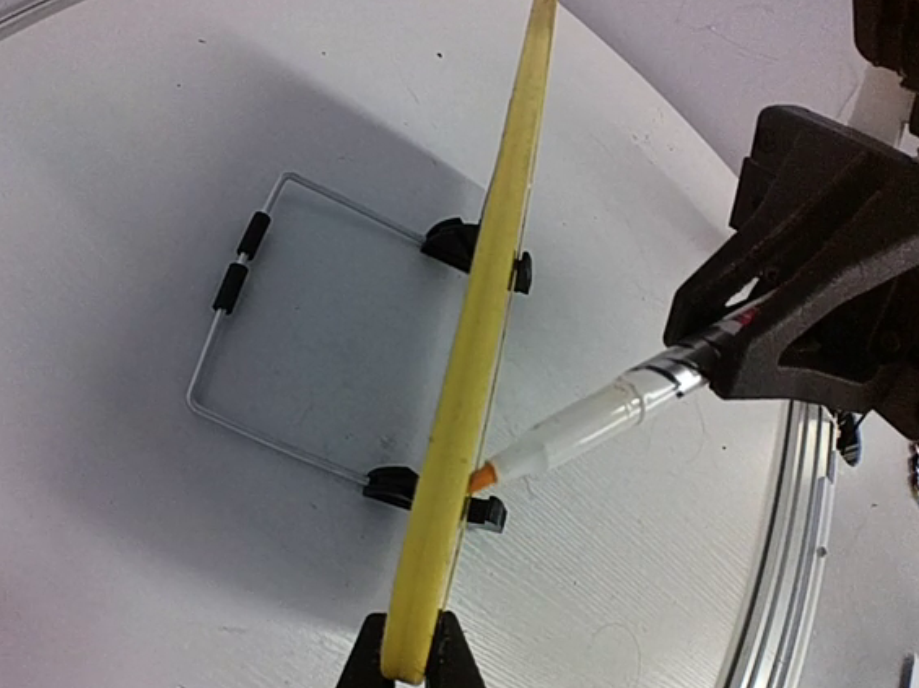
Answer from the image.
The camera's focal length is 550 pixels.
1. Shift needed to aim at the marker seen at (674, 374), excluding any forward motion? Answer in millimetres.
Right by 47 millimeters; up by 43 millimeters
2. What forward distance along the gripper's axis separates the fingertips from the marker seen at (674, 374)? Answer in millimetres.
21 millimeters
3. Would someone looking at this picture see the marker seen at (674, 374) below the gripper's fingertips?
No
